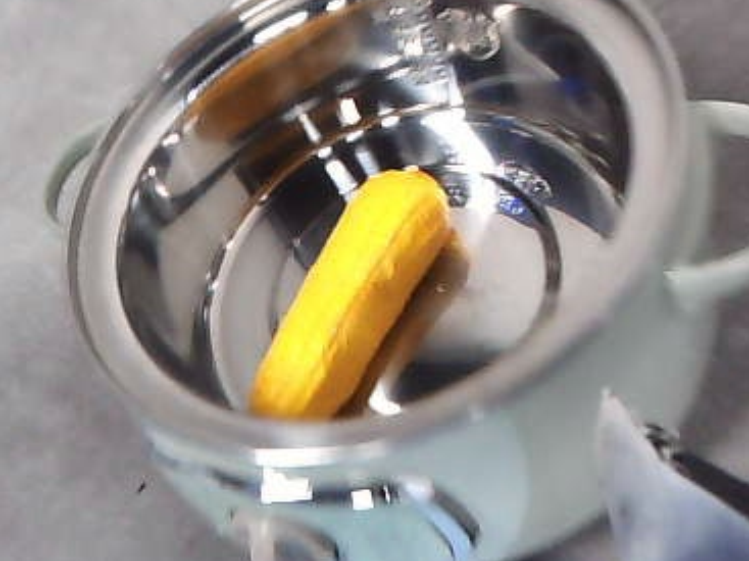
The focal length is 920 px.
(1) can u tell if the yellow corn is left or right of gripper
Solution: right
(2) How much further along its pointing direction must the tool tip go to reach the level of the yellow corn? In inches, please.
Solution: 8.7
